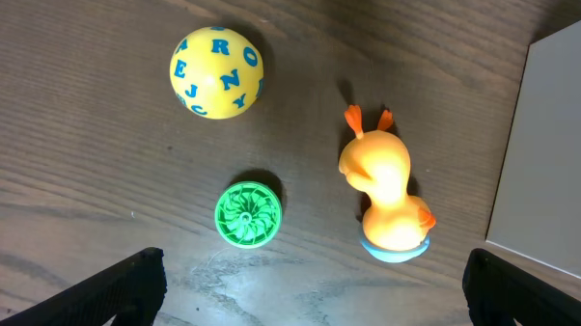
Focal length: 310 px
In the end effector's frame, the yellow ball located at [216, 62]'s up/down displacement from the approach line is 0.037 m up.
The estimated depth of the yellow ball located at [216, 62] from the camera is 0.202 m.
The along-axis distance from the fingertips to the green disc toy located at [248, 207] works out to 0.127 m.
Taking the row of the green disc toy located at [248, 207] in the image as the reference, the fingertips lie below it.
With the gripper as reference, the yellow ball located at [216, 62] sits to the left.
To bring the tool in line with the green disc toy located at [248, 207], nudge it left.
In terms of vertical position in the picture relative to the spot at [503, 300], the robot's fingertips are further up.
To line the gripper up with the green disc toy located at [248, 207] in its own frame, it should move 0.046 m left and 0.070 m down.
